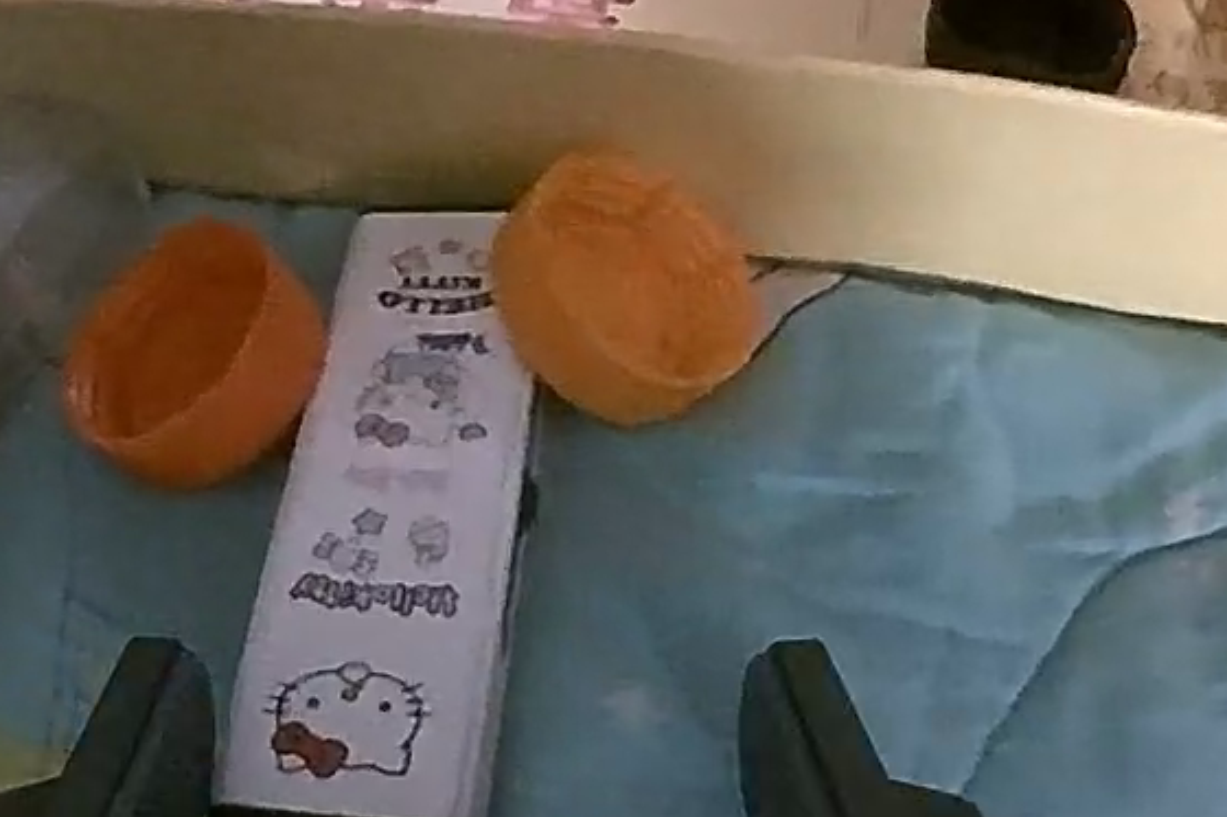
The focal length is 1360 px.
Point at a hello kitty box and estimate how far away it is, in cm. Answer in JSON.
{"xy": [358, 754], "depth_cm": 11.9}
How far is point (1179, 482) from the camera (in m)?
0.138
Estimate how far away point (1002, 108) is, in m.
0.136
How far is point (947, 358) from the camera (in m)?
0.151
